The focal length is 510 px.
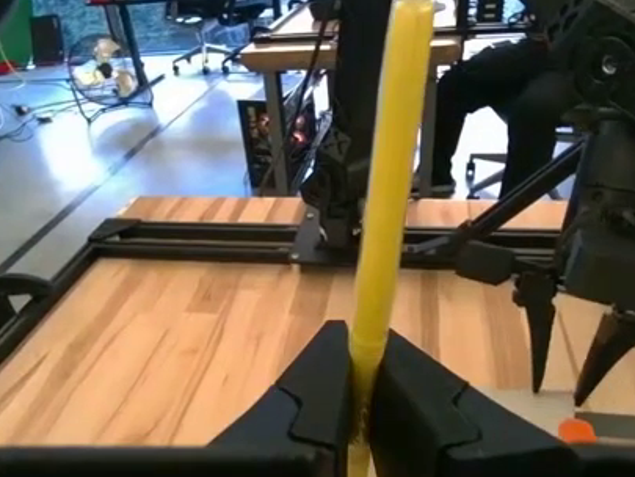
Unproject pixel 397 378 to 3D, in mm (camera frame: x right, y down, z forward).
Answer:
(12, 22, 77)

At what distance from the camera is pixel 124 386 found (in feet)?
1.756

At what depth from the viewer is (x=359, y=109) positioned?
0.559 m

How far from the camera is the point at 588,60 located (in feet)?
1.065

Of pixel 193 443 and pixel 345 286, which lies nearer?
pixel 193 443

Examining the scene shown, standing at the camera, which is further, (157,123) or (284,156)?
(157,123)

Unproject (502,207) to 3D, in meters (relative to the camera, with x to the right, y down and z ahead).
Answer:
(0.221, -0.036, 0.612)

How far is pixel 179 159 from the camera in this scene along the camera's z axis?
11.035 feet

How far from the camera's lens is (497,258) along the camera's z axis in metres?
0.389

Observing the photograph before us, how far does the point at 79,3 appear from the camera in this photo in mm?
4686

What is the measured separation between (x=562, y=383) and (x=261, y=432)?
1.680 ft

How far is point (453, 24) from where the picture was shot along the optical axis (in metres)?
1.878

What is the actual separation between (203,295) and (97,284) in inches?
6.38

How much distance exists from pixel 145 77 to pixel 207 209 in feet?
13.755

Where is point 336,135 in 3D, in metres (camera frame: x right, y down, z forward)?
(0.021, -0.116, 0.584)

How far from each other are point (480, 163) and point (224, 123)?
1.957m

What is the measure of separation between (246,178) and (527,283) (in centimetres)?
273.0

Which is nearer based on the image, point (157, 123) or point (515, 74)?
point (515, 74)

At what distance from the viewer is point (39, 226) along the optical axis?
2.746 metres

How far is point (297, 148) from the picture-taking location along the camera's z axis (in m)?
2.379

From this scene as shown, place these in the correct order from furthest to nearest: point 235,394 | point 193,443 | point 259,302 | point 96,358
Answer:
point 259,302 → point 96,358 → point 235,394 → point 193,443

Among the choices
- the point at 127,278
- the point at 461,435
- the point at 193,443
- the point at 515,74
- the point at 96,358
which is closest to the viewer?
the point at 461,435

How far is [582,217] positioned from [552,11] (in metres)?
0.138
